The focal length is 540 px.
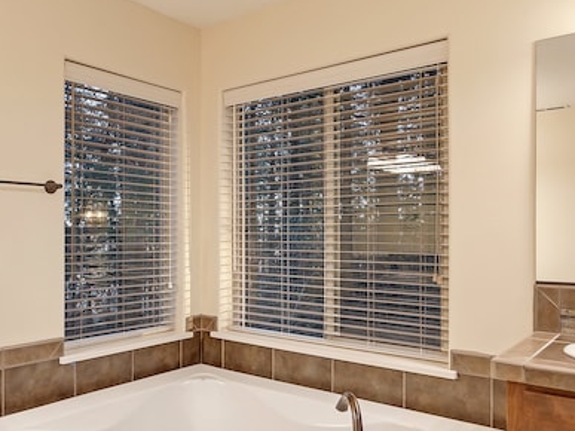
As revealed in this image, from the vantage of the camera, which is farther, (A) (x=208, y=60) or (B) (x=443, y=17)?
(A) (x=208, y=60)

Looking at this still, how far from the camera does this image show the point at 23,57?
6.99ft

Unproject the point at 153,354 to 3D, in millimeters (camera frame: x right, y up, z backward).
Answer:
(-685, -712, -2636)

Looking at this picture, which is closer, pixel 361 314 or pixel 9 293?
pixel 9 293

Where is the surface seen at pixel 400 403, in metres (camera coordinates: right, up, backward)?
(0.47, -0.80, -2.30)

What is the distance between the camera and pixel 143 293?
2680mm

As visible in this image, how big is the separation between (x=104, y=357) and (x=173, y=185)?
1.00 m

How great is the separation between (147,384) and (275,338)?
695mm

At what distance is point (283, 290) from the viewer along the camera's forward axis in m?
2.77

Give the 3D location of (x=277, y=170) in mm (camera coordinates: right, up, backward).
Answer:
(-63, 230, -2831)

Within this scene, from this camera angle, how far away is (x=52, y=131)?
7.30 ft

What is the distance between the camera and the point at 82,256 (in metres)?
2.38

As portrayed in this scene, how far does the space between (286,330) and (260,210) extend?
65 centimetres

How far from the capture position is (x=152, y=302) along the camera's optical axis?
2.74 meters

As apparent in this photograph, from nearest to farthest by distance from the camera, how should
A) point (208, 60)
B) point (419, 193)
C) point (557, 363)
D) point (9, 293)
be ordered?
point (557, 363), point (9, 293), point (419, 193), point (208, 60)

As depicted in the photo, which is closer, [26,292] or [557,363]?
[557,363]

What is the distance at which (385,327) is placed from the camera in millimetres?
2453

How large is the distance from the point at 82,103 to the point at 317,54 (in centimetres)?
112

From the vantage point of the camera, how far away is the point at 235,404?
2432mm

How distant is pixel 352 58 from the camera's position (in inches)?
99.7

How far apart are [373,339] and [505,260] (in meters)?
0.67

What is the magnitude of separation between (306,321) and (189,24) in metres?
1.71

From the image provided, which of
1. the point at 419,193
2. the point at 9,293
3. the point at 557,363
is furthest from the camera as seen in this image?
the point at 419,193
